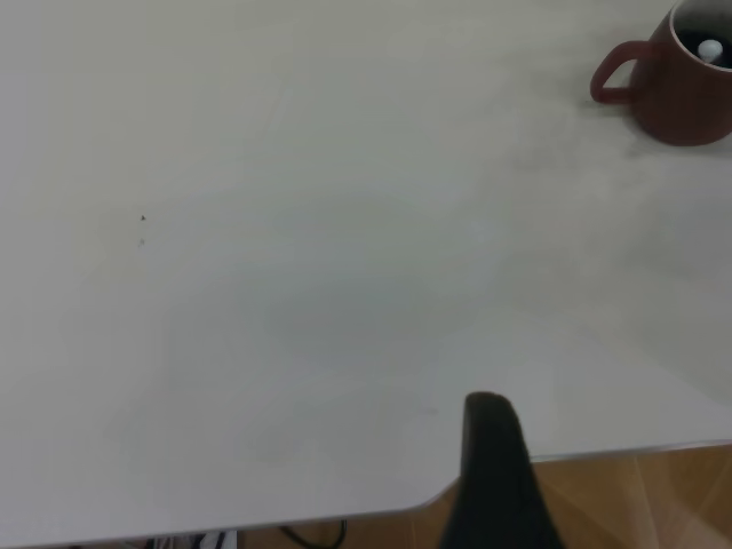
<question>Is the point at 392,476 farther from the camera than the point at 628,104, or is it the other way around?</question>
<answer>The point at 628,104 is the farther one.</answer>
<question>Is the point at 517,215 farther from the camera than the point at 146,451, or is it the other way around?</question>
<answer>The point at 517,215 is the farther one.</answer>
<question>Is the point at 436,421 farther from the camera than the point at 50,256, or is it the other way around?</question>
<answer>The point at 50,256 is the farther one.</answer>
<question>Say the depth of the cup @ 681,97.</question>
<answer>It's 0.501 meters away.</answer>
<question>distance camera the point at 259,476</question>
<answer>I'd say 0.444 meters.</answer>
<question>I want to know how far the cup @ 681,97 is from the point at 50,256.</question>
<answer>It's about 0.465 meters.</answer>
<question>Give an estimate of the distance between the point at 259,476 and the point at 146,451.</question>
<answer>That's roughly 0.075 meters.</answer>
